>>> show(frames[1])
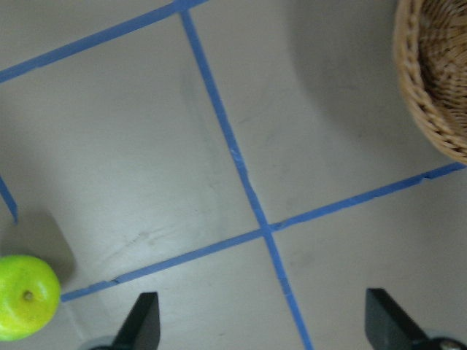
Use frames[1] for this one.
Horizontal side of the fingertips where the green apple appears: left
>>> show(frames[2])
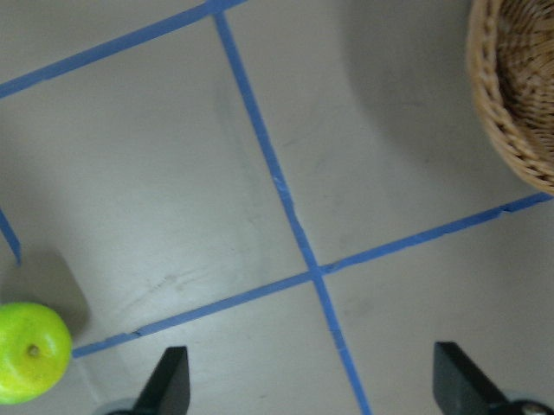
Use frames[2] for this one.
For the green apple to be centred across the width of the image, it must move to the right.
